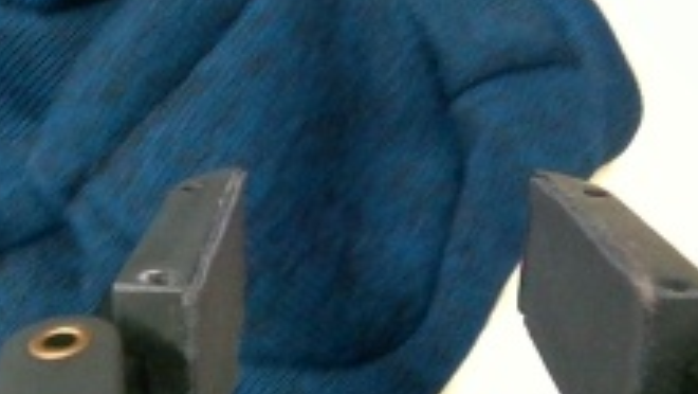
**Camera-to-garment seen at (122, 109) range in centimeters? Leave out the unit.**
14.8

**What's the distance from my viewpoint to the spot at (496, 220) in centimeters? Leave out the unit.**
15.2

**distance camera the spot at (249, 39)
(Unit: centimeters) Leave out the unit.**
14.4

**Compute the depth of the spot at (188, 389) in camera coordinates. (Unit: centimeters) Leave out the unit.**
7.1

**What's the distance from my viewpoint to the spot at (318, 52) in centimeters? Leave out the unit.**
14.6

